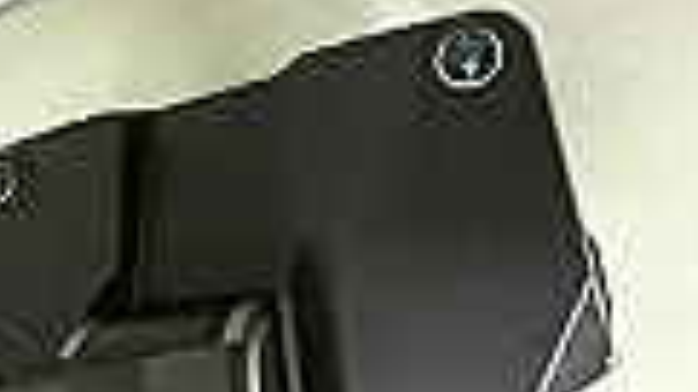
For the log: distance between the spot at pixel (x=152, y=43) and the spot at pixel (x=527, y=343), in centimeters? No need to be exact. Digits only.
76
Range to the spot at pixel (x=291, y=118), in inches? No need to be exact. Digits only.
19
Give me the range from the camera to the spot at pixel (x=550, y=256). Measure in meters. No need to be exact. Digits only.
0.40
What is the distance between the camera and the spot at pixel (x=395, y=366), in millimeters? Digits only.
405
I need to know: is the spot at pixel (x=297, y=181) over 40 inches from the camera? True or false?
False.
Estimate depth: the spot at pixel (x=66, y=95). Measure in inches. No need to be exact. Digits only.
35
